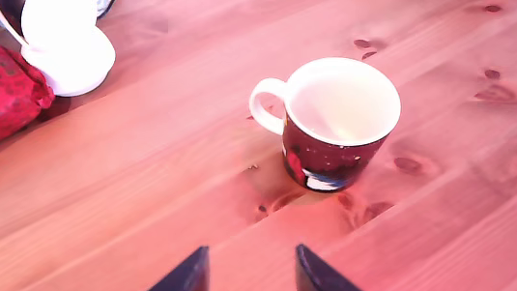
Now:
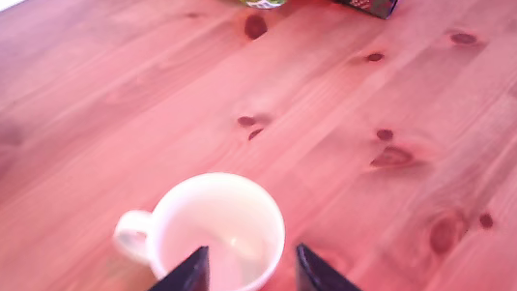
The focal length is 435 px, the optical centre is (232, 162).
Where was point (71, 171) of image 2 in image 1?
[206, 59]
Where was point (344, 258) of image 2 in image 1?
[437, 164]
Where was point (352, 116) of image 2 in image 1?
[463, 54]
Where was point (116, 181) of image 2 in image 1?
[243, 72]
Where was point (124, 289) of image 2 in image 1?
[243, 152]
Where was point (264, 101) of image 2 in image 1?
[380, 30]
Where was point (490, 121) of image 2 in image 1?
out of view
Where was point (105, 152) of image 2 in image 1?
[236, 49]
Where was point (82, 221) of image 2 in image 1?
[213, 97]
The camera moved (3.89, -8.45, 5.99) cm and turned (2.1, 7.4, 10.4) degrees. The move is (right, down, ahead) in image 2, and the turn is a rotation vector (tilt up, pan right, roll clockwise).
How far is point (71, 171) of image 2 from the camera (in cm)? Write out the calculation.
Match in image 1: (206, 59)
Lens distortion: small
Without the rotation = (206, 59) rotated by (-2.1, -7.4, -10.4) degrees = (133, 85)
Disparity in y = 85 - 171 = -86 px
Pixels from centre = 85 - 162 = -77 px
Depth = (focal length · move down - pixels from centre · move ahead) / disparity = (435 · (-8.45) - (-77) · 5.99) / (-86) = (-3675.75 - (-461.23)) / (-86) = -3214.52 / (-86) = 37.4 cm
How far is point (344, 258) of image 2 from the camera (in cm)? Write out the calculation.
Match in image 1: (437, 164)
Lens distortion: small
Without the rotation = (437, 164) rotated by (-2.1, -7.4, -10.4) degrees = (371, 149)
Disparity in y = 149 - 258 = -109 px
Pixels from centre = 149 - 162 = -13 px
Depth = (focal length · move down - pixels from centre · move ahead) / disparity = (435 · (-8.45) - (-13) · 5.99) / (-109) = (-3675.75 - (-77.87)) / (-109) = -3597.88 / (-109) = 33.0 cm
